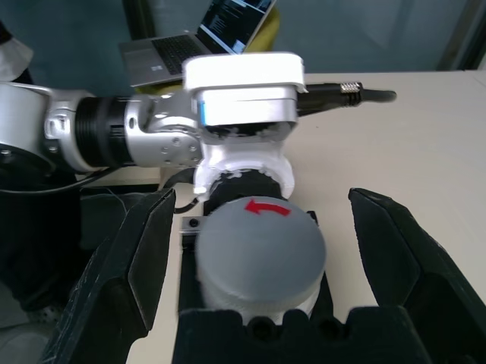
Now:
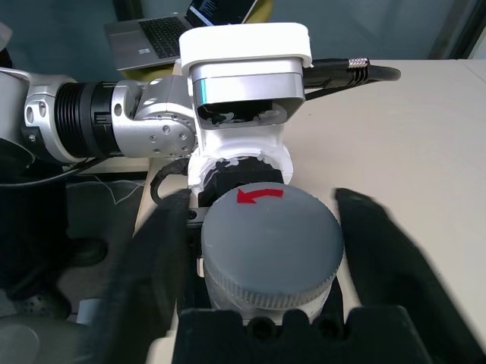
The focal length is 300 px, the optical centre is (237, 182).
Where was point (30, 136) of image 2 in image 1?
[52, 148]
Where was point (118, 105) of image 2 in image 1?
[132, 119]
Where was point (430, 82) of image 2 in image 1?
[438, 93]
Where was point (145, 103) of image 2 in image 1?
[157, 116]
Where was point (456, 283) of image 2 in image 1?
hidden
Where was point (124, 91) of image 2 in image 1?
[138, 105]
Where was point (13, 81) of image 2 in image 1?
[36, 97]
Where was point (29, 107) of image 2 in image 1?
[51, 121]
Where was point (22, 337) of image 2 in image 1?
[36, 345]
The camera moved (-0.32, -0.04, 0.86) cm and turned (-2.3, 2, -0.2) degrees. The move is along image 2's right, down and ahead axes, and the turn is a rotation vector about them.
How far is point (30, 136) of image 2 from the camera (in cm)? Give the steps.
Same point in image 1: (52, 148)
Lens distortion: small
Without the rotation = (52, 148) rotated by (2.3, -2, 0.2) degrees = (36, 134)
Disparity in x = 36 - 30 = 6 px, too small to triangulate
Estimated depth ≈ 22.4 cm
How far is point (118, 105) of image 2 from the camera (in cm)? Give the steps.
Same point in image 1: (132, 119)
Lens distortion: small
Without the rotation = (132, 119) rotated by (2.3, -2, 0.2) degrees = (119, 105)
Disparity in x = 119 - 118 = 1 px, too small to triangulate
Estimated depth ≈ 21.4 cm
